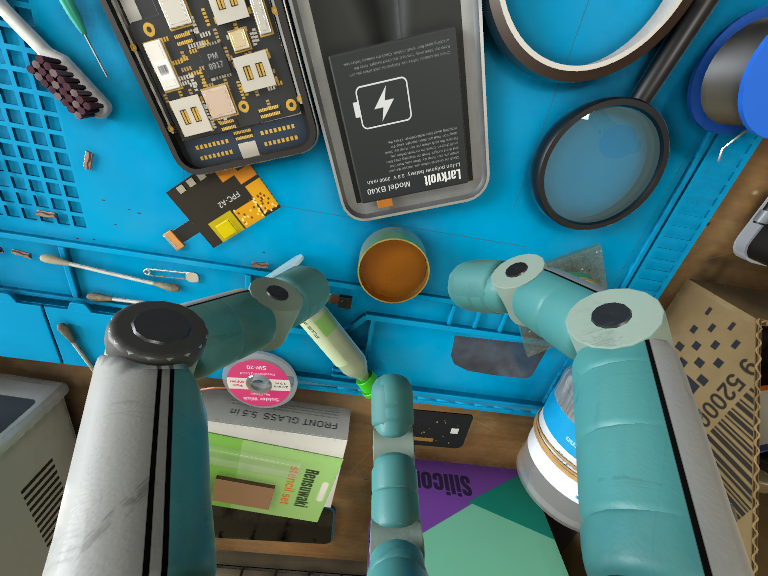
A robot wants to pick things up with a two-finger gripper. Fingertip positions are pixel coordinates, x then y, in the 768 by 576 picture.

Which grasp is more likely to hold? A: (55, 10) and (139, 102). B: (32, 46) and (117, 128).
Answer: B

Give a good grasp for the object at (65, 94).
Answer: [[57, 112], [98, 64]]

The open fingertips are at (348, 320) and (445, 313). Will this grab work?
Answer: No

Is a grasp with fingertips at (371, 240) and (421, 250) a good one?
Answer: No

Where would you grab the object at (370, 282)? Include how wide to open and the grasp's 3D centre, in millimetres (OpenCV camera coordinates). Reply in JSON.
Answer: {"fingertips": [[340, 264], [446, 257]], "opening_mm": 61, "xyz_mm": [5, -15, 195]}

